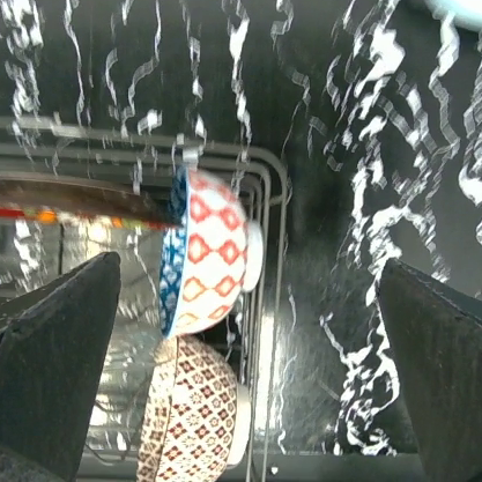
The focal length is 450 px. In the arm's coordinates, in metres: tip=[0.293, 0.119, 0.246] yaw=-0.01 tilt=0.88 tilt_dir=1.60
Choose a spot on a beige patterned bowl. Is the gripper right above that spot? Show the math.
Beige patterned bowl: pixel (193, 436)
Spot straight below the gripper: (258, 240)
Gap right in the picture ~ -0.042 m
Gap up in the picture ~ -0.124 m
Picture right, in the arm's axes = (cos(yaw), sin(yaw)) = (cos(-0.01), sin(-0.01)) = (1.000, -0.010)
Picture up, in the arm's axes = (-sin(yaw), cos(yaw)) = (0.010, 1.000)
Move = gap right * picture right + gap up * picture up = -0.042 * (1.000, -0.010) + (-0.124) * (0.010, 1.000) = (-0.043, -0.124) m
New position = tip + move = (0.293, 0.119) + (-0.043, -0.124) = (0.250, -0.005) m
Length of the move = sqrt((-0.043)**2 + (-0.124)**2) = 0.131 m
Lined up (within 0.02 m)? 0.131 >= 0.02, so no
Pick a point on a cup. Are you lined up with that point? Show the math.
Cup: pixel (214, 253)
Spot straight below the gripper: (258, 240)
Gap right in the picture ~ -0.024 m
Gap up in the picture ~ -0.005 m
Picture right, in the arm's axes = (cos(yaw), sin(yaw)) = (cos(-0.01), sin(-0.01)) = (1.000, -0.010)
Picture up, in the arm's axes = (-sin(yaw), cos(yaw)) = (0.010, 1.000)
Move = gap right * picture right + gap up * picture up = -0.024 * (1.000, -0.010) + (-0.005) * (0.010, 1.000) = (-0.024, -0.005) m
New position = tip + move = (0.293, 0.119) + (-0.024, -0.005) = (0.269, 0.114) m
Length of the move = sqrt((-0.024)**2 + (-0.005)**2) = 0.025 m
Lined up (within 0.02 m)? 0.025 >= 0.02, so no
